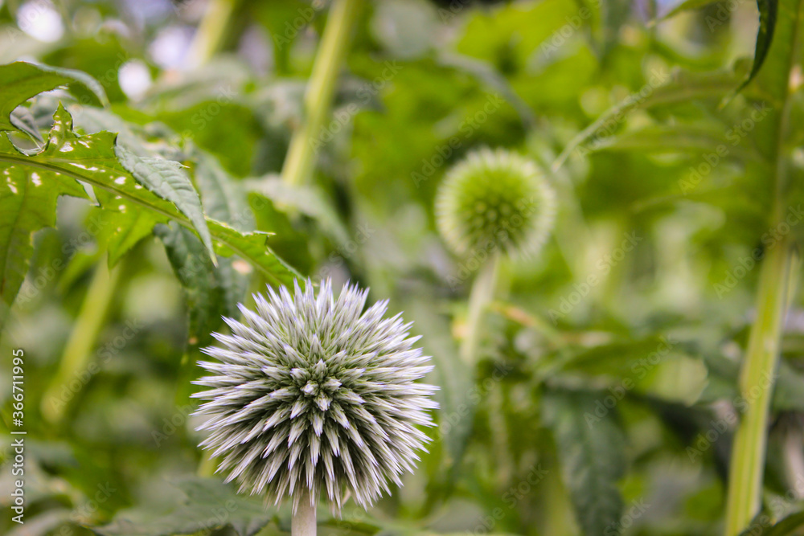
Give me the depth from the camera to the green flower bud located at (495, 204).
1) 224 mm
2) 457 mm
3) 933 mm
1
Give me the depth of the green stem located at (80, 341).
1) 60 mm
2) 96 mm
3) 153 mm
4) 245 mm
4
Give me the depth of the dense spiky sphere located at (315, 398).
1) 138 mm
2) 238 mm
1
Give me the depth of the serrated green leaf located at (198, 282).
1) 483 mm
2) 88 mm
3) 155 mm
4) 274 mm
3
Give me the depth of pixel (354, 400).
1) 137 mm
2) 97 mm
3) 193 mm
1
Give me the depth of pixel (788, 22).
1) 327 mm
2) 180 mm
2
